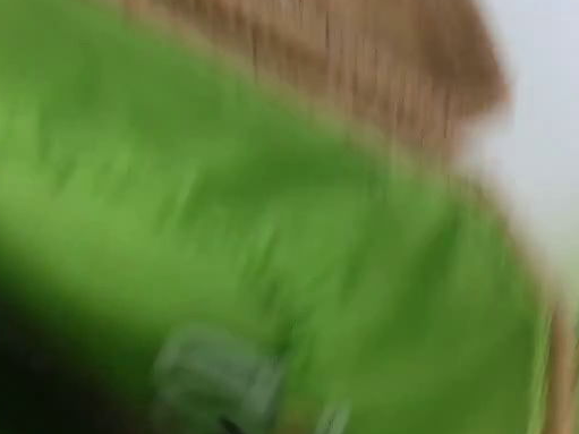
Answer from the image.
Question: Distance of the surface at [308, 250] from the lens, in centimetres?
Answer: 34.8cm.

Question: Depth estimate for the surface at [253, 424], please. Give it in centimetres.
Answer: 36.9cm.

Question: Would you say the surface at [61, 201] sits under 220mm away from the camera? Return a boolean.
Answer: False

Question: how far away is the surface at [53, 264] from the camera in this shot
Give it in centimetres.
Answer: 33.9cm.

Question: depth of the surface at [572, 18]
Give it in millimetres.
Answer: 645mm.

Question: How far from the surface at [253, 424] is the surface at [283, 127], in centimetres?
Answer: 11.6cm.

